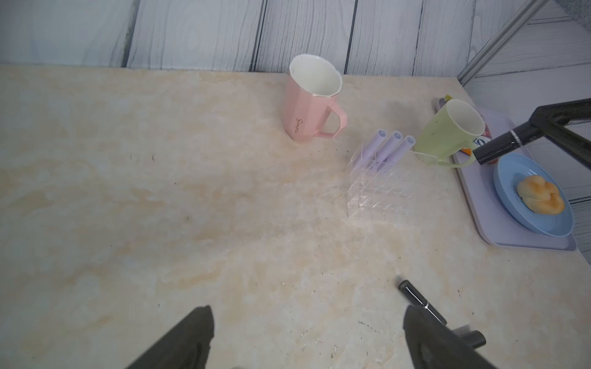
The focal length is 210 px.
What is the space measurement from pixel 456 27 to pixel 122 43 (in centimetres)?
74.6

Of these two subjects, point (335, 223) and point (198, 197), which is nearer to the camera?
point (198, 197)

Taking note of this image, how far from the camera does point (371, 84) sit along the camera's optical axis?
0.528m

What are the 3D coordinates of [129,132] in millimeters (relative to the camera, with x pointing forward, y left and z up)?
(313, 263, 90)

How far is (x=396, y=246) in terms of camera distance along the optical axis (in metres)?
0.352

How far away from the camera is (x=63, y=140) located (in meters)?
0.284

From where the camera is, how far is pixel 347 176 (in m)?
0.386

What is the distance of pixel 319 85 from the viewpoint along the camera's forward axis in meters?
0.335

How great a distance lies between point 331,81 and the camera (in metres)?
0.329

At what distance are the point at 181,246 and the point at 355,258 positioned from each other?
0.249 metres

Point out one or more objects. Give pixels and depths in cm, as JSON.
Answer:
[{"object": "black lipstick", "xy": [505, 145], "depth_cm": 22.1}]

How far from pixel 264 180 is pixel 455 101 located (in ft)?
1.283

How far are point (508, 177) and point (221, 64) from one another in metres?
0.679

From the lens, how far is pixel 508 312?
357 mm

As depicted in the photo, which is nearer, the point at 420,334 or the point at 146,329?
the point at 420,334

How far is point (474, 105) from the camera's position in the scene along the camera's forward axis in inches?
24.10

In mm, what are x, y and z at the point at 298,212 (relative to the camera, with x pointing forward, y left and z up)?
(331, 7, -26)

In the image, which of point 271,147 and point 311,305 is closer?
point 311,305
